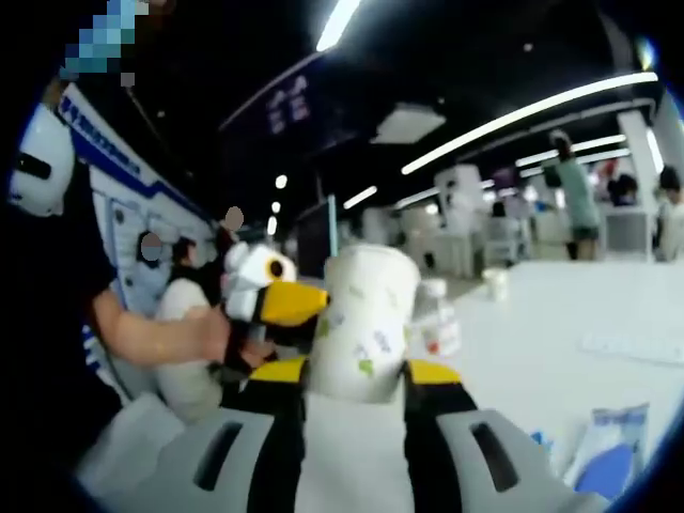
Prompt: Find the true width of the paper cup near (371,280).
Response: 0.045 m.

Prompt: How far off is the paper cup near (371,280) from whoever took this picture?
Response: 0.118 m.

